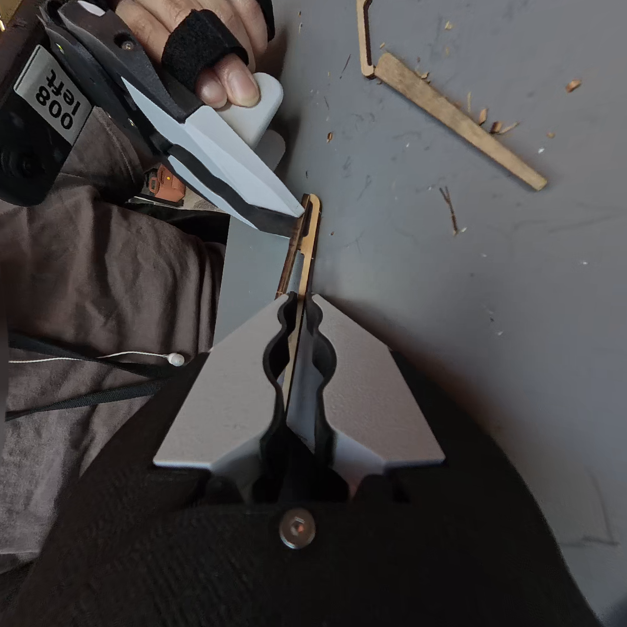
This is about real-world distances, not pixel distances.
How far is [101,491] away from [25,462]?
0.838ft

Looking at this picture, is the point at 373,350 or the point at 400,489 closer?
the point at 400,489

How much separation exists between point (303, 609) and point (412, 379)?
0.058 meters

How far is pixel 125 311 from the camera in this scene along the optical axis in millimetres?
266

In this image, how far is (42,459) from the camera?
22.3 cm

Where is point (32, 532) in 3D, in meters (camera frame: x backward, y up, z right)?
(-0.216, -0.167, -0.215)

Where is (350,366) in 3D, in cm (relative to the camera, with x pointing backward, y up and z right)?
(-9.0, -1.6, 1.1)

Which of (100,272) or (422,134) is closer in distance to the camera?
(422,134)

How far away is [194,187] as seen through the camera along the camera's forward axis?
200 millimetres

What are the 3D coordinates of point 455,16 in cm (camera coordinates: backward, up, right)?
(-10.8, 10.3, 4.9)

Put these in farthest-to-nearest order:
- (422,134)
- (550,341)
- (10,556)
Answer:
(10,556), (422,134), (550,341)

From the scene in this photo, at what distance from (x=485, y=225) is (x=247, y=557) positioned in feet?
0.337

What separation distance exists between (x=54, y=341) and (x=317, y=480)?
24.2cm

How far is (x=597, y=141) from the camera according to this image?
0.076 metres

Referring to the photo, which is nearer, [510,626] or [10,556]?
[510,626]

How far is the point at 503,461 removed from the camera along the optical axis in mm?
65

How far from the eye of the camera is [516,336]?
0.279 ft

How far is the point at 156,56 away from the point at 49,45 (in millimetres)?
71

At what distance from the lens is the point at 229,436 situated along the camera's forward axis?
6.8 cm

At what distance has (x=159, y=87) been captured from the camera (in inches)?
5.07

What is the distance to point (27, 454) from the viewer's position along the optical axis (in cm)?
22.0

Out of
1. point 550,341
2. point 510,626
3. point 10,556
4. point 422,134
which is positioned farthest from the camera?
point 10,556

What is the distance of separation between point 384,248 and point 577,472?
0.089 m
